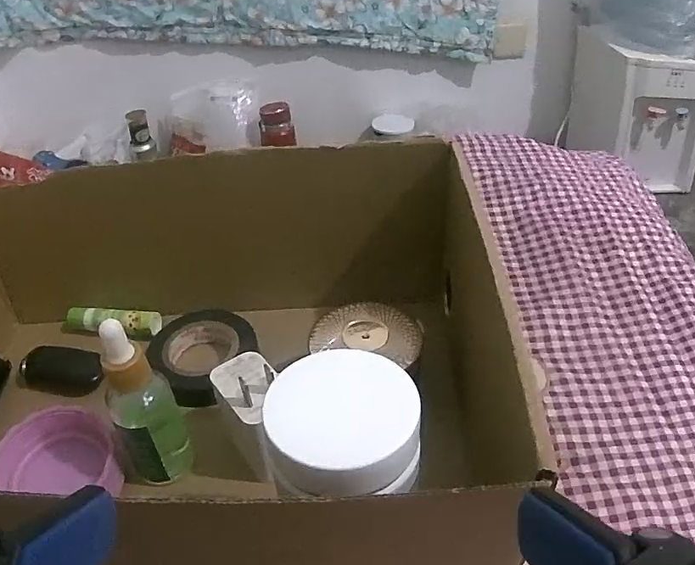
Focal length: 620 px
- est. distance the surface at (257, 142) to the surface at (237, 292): 116.0 centimeters
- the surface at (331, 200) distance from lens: 36.1 centimeters
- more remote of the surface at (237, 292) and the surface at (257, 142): the surface at (257, 142)
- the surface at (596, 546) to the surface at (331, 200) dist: 29.0 centimeters
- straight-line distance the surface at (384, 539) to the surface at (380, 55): 140.5 centimeters
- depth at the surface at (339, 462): 17.8 centimeters
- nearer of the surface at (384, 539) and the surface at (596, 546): the surface at (596, 546)
